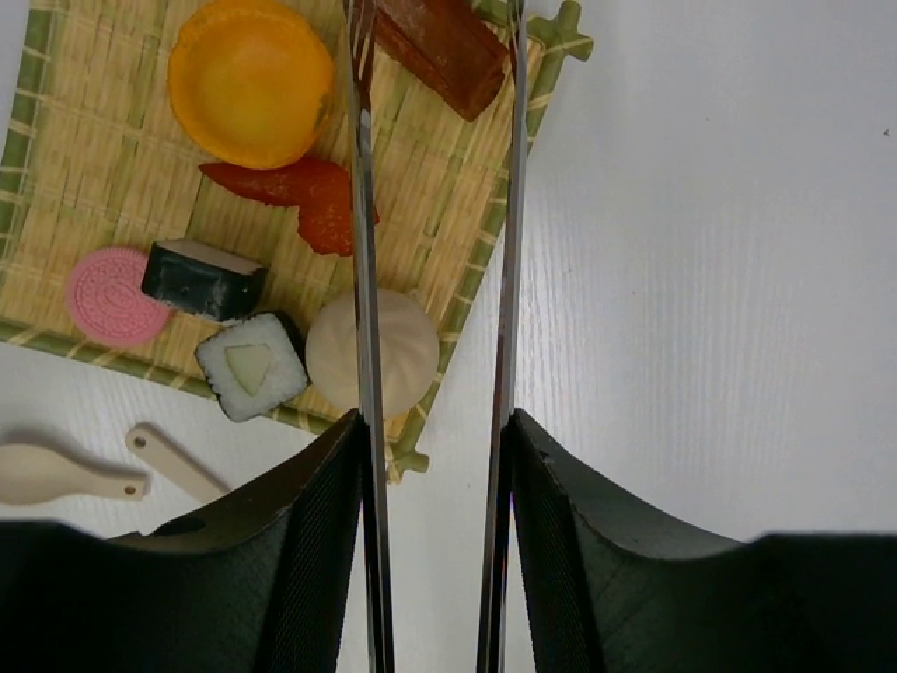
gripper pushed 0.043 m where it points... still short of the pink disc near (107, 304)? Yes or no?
Yes.
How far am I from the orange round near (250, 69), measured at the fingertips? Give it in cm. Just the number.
16.1
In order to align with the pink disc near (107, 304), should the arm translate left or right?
left
